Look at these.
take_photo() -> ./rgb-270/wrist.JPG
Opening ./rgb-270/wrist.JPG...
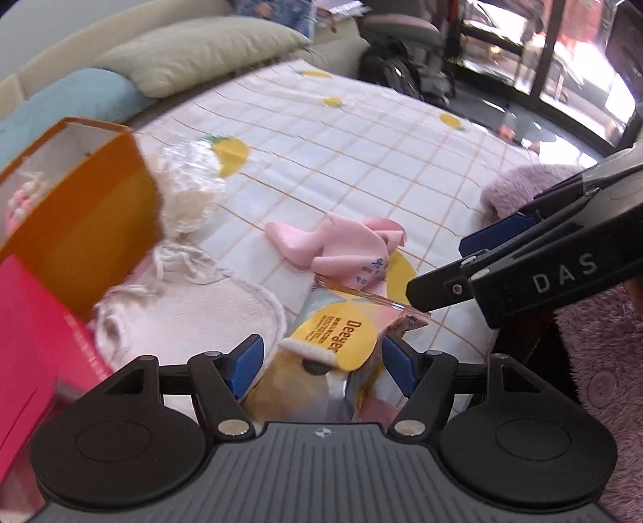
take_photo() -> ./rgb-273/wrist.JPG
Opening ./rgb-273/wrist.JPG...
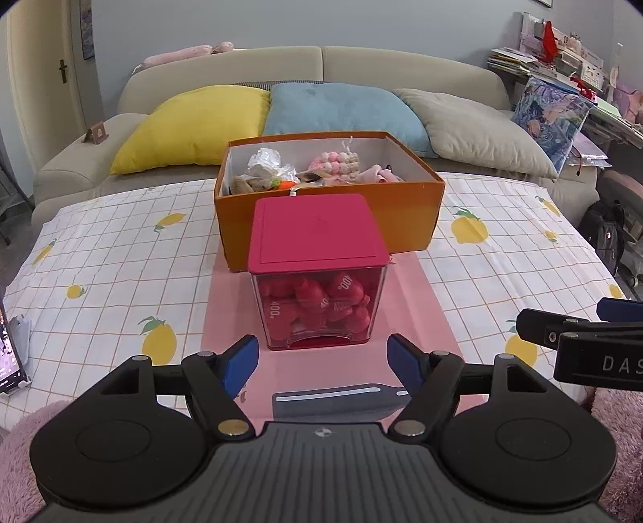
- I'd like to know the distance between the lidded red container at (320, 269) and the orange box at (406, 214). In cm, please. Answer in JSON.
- {"value_cm": 19.5}
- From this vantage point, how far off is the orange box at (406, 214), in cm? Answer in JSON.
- {"value_cm": 38.0}
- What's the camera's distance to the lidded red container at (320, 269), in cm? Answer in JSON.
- {"value_cm": 23.8}
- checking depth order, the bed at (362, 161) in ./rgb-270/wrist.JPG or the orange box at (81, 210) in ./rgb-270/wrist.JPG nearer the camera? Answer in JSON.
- {"value": "orange box"}
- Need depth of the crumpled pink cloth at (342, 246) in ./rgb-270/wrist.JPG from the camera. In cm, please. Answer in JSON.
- {"value_cm": 22.0}
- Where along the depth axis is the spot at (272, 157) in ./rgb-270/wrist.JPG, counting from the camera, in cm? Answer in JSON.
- {"value_cm": 33.0}
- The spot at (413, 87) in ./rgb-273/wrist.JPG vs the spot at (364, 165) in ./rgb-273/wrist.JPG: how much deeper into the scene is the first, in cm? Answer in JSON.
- {"value_cm": 58.6}
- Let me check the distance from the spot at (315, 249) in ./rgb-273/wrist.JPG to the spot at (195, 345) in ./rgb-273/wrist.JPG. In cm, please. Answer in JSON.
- {"value_cm": 18.1}
